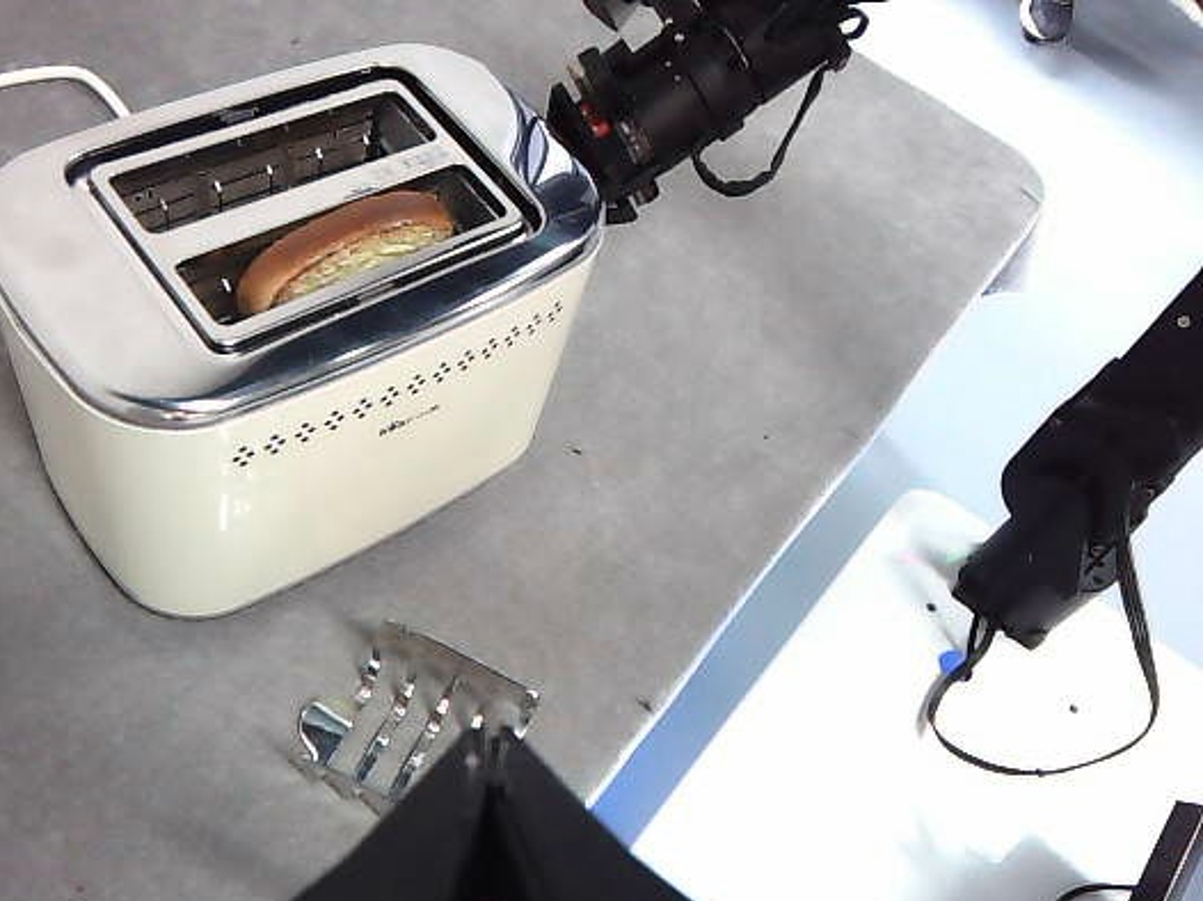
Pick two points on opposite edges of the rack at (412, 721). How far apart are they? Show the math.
Real size ≈ 9.0 cm
Edge pixels: (366, 806), (450, 649)
Apparent size = √((450 − 366)² + (806 − 649)²) = 178 px
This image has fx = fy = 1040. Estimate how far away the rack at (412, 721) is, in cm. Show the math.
Distance from the camera = focal length × real size / apparent size = 1040 × 9.0 / 178 = 52.6 cm
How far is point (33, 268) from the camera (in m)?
0.378
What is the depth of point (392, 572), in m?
0.553
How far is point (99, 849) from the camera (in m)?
0.460
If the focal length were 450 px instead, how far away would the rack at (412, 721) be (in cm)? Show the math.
Distance from the camera = focal length × real size / apparent size = 450 × 9.0 / 178 = 22.8 cm
